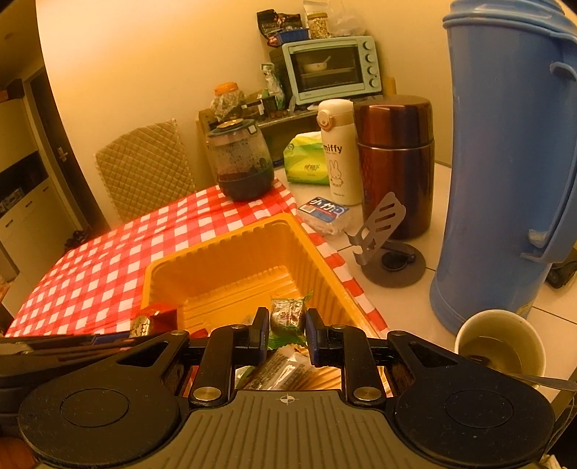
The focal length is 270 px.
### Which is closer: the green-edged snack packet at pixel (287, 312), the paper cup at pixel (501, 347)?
The green-edged snack packet, I think.

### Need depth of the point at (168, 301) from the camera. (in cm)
The point at (168, 301) sits about 33 cm away.

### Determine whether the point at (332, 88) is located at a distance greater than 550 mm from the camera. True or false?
True

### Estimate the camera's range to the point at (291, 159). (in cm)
59 cm or so.

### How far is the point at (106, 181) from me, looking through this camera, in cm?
Estimated at 105 cm.

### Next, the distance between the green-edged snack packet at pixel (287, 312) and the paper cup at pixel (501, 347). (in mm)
It's about 206 mm.

